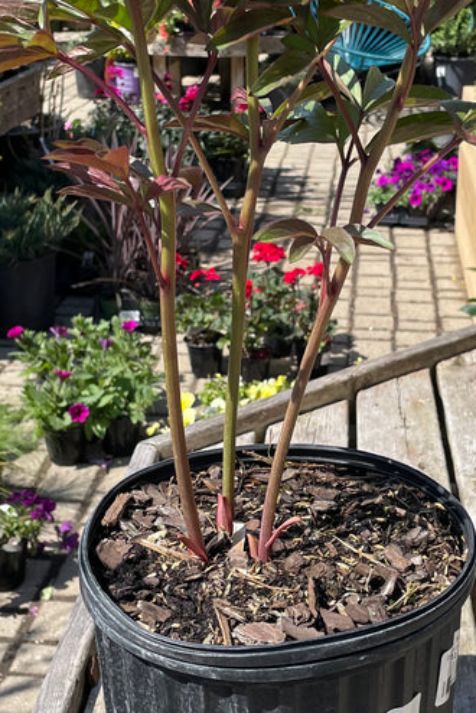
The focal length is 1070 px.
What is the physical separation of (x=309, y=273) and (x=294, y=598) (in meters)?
3.17

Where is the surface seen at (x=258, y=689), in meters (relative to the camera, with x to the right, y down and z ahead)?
(0.02, 0.34, 1.11)

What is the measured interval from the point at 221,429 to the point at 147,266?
2786 mm

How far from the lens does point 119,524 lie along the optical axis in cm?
141

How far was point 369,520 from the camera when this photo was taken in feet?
4.56

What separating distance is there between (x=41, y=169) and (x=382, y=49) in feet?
7.66

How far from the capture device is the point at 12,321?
4634mm

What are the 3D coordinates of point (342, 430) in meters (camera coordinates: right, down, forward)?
(0.23, 0.16, 2.39)

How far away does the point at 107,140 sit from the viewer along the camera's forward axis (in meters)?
5.82

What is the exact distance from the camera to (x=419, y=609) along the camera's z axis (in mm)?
1132

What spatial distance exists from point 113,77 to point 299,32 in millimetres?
4521

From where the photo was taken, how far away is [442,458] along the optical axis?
2296 millimetres

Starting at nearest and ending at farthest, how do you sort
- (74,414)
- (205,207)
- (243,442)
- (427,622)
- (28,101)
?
(427,622) < (205,207) < (243,442) < (74,414) < (28,101)

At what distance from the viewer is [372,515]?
1400 millimetres

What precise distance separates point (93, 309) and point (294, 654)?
4009 mm

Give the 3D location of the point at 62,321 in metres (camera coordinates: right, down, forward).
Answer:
(-0.80, -0.16, 4.90)

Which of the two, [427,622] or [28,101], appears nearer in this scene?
[427,622]

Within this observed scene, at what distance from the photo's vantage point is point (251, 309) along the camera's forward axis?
416cm

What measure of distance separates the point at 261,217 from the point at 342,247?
4.95m

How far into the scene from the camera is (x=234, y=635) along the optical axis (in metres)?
1.18

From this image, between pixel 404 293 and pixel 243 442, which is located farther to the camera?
pixel 404 293

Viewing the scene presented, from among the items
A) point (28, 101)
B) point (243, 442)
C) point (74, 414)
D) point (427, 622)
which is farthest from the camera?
point (28, 101)
